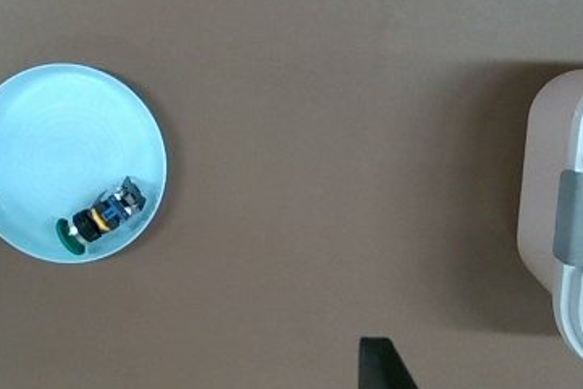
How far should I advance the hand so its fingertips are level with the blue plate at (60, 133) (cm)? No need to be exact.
42cm.
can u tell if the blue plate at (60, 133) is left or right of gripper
Left.
